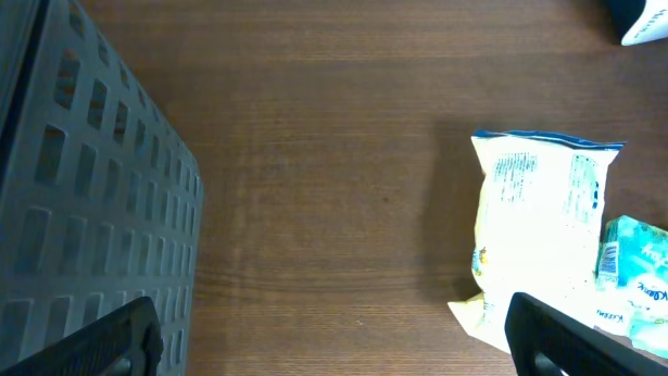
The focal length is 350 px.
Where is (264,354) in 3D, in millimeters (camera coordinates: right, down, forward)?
(-69, 166, 349)

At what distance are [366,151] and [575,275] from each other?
231mm

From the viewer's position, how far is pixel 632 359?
0.063m

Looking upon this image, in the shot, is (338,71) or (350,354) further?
(338,71)

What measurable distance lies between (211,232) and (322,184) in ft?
0.430

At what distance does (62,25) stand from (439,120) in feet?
1.144

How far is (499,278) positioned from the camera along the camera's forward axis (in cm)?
30.9

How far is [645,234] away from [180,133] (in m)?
0.474

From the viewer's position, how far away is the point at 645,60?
0.412 meters

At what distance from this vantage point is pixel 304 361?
13.63 inches

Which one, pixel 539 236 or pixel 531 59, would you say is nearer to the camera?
pixel 539 236

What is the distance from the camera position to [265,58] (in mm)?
434

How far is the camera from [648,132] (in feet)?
1.281

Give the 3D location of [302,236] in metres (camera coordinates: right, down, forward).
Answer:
(-0.034, 0.052, 0.377)

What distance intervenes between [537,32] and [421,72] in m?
0.153

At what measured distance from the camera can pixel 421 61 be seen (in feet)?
1.391

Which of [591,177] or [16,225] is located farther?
[591,177]

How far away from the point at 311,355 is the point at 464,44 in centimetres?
39.5

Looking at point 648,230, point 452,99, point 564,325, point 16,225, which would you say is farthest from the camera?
point 452,99

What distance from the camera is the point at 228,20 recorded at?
0.450 meters

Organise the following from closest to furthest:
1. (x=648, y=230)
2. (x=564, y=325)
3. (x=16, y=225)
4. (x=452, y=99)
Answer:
(x=564, y=325)
(x=16, y=225)
(x=648, y=230)
(x=452, y=99)

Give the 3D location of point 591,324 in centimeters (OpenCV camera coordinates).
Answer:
(22.9, 12.1, 30.9)

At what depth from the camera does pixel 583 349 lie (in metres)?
0.068
